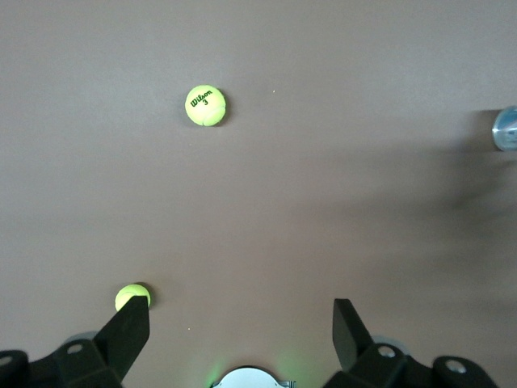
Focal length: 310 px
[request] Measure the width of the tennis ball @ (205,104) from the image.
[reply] About 6.8 centimetres across.
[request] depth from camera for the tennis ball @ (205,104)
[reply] Somewhere near 51.7 centimetres.
